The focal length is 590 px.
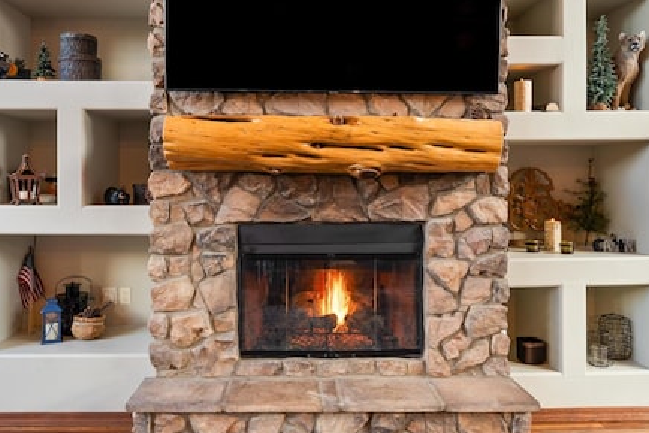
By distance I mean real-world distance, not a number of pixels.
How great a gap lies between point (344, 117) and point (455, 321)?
1.22m

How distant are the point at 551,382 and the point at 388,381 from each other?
112 cm

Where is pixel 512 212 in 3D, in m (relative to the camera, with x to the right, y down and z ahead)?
(1.24, -0.03, 3.91)

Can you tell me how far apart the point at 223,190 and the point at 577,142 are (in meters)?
2.26

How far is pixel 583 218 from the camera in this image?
12.8ft

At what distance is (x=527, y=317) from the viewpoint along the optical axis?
3889mm

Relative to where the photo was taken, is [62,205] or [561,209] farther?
[561,209]

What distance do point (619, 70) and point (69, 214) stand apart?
336cm

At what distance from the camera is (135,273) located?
3818 mm

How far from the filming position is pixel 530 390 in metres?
3.52

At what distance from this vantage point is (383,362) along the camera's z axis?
10.3ft

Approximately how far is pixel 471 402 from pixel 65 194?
2411 mm

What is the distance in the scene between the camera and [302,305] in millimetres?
3167

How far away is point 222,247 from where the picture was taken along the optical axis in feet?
10.0

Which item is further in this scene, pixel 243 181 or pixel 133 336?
pixel 133 336

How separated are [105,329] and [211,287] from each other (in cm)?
111

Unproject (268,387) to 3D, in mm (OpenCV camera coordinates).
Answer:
(-279, 845, 2939)

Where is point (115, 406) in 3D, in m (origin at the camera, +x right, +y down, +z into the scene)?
(-1.18, 1.07, 3.33)

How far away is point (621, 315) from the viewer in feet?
12.5

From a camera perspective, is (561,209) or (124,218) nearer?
(124,218)

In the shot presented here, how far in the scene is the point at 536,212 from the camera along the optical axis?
392cm
